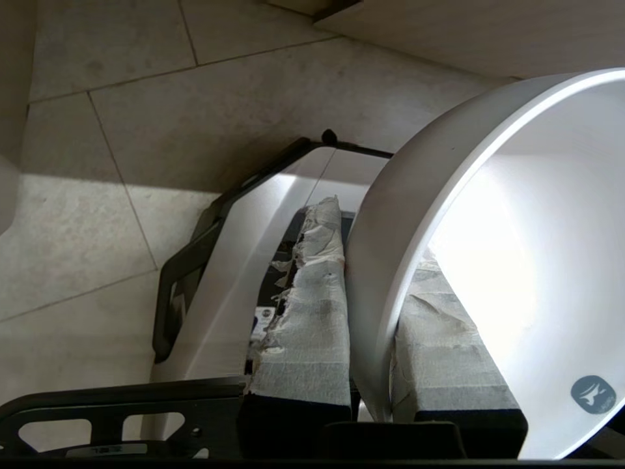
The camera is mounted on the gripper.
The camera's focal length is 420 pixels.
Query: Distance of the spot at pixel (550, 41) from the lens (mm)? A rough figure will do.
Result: 562 millimetres
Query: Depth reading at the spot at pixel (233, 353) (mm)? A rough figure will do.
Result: 615 millimetres
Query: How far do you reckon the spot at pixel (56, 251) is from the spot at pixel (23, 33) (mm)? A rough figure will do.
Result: 348 millimetres
